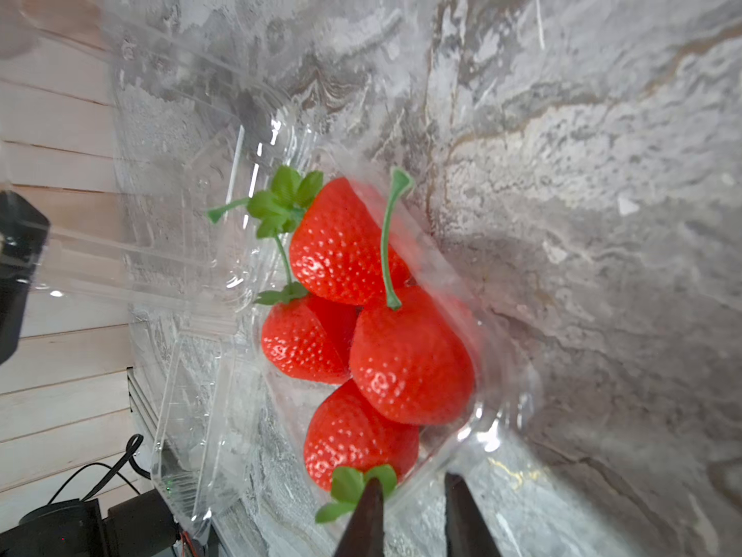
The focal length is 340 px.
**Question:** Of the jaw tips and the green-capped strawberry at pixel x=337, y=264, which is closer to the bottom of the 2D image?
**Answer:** the jaw tips

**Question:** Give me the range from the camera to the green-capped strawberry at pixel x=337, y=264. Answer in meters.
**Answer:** 0.111

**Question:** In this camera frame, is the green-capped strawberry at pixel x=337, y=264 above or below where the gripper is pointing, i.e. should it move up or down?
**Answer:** up

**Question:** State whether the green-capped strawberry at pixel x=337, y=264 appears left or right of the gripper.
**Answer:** left

